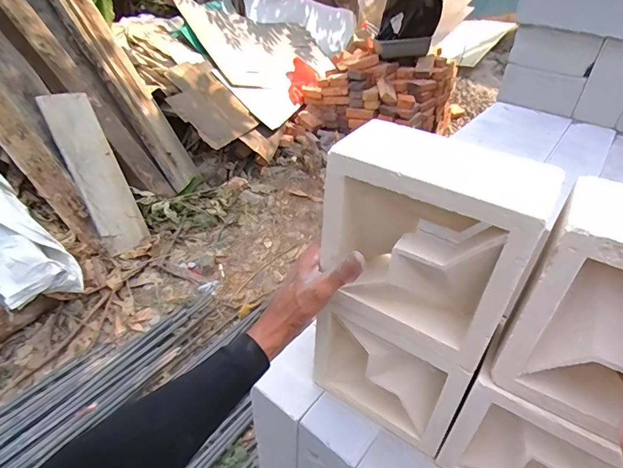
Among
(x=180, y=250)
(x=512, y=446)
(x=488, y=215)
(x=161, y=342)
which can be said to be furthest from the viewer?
(x=180, y=250)

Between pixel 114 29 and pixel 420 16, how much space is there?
3.842 feet

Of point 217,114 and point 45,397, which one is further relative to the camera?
point 217,114

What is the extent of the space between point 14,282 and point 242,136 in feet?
3.028

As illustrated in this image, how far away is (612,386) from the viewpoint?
0.362 m

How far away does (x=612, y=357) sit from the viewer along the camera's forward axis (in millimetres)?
326

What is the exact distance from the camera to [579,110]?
0.939 meters

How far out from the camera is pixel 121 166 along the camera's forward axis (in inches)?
53.32

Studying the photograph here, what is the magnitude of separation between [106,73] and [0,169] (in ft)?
1.440

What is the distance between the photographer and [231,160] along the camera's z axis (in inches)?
66.71

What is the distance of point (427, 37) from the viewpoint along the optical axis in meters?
1.719

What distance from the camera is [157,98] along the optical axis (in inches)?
60.79

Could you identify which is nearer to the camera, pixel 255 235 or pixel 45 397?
pixel 45 397

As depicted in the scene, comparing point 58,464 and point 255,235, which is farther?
point 255,235

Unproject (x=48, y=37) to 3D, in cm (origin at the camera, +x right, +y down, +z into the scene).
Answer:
(-79.7, -59.5, 122.3)

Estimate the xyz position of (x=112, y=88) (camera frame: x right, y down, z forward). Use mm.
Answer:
(-677, -496, 1375)

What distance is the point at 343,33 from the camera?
2.446 m

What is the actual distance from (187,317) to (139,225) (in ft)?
1.358

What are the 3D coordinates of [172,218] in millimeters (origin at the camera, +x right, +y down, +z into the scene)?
(-483, -53, 1400)

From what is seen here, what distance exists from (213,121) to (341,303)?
4.052ft

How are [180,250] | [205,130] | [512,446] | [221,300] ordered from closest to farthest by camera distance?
1. [512,446]
2. [221,300]
3. [180,250]
4. [205,130]

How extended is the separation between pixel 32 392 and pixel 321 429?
2.461ft

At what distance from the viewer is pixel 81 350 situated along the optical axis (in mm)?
1033
